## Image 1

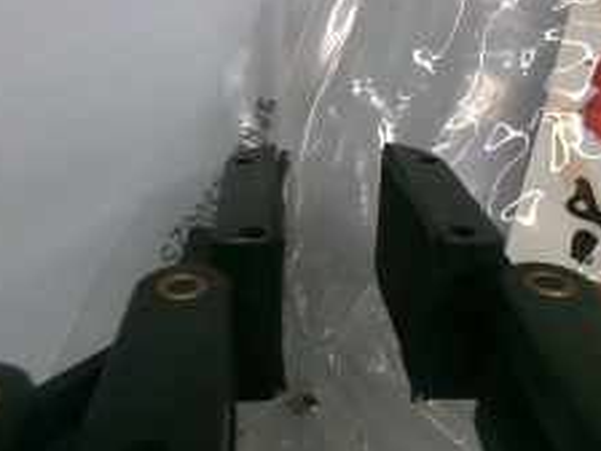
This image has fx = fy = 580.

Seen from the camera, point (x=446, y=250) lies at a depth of 71 millimeters.
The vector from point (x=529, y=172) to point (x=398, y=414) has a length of 46 millimeters.
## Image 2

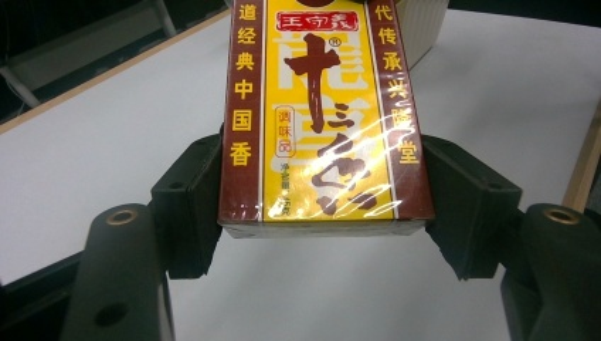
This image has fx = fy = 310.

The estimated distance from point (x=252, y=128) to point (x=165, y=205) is 31 millimeters.
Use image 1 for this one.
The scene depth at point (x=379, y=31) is 113 millimeters.
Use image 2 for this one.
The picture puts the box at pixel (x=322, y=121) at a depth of 85 millimeters.
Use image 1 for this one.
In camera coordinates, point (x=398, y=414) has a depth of 90 millimeters.
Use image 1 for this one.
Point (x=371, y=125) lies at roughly 106 millimeters from the camera.
